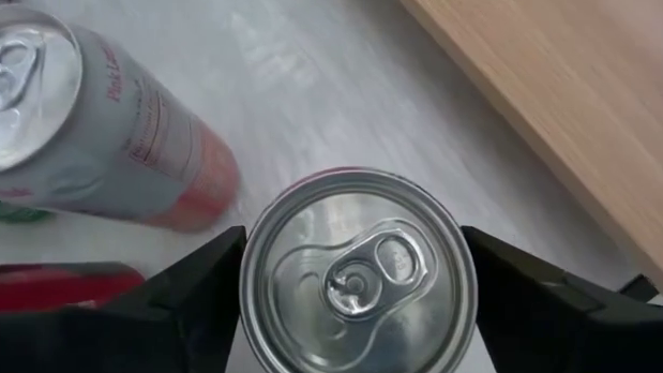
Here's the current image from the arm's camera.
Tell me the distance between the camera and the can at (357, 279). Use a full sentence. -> The can at (357, 279) lies at roughly 0.079 metres from the camera.
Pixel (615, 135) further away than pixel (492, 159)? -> no
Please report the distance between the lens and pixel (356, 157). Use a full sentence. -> Seen from the camera, pixel (356, 157) lies at a depth of 0.215 metres.
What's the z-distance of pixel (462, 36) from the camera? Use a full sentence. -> Pixel (462, 36) has a depth from the camera of 0.176 metres.
